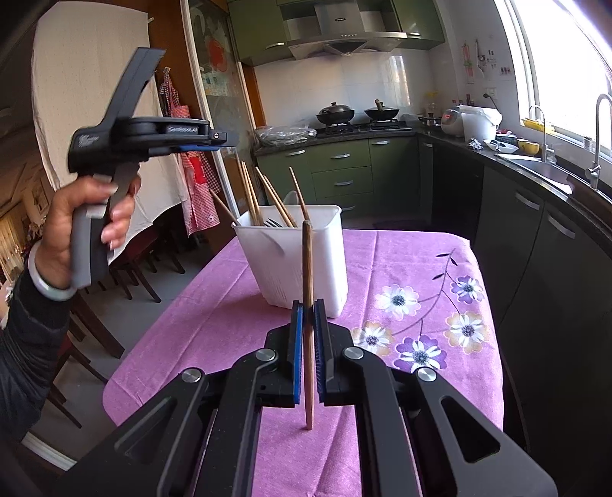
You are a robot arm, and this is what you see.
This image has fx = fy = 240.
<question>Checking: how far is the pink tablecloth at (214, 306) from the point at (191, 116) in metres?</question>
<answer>About 1.21 meters, straight-line.</answer>
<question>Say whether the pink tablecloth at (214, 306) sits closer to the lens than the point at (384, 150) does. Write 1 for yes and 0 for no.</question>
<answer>1</answer>
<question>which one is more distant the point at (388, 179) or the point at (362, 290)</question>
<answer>The point at (388, 179) is deeper.</answer>
